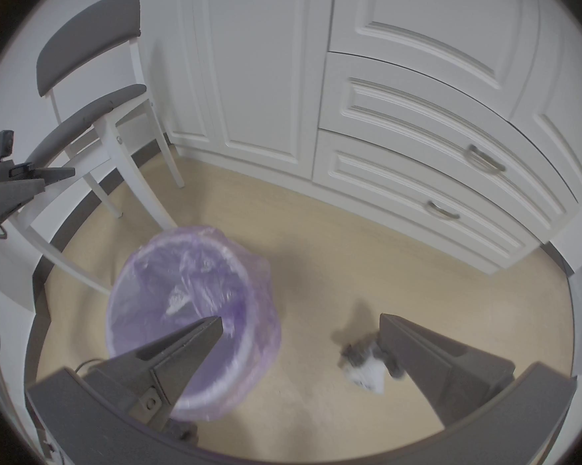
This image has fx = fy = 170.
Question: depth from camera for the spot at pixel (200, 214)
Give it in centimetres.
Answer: roughly 57.4 cm

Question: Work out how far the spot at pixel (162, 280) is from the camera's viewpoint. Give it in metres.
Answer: roughly 0.241 m

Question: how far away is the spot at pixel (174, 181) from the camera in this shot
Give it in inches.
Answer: roughly 26.9 in

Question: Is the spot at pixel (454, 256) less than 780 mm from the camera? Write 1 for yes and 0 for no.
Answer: 1

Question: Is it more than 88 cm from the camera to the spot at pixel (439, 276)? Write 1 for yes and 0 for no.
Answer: 0

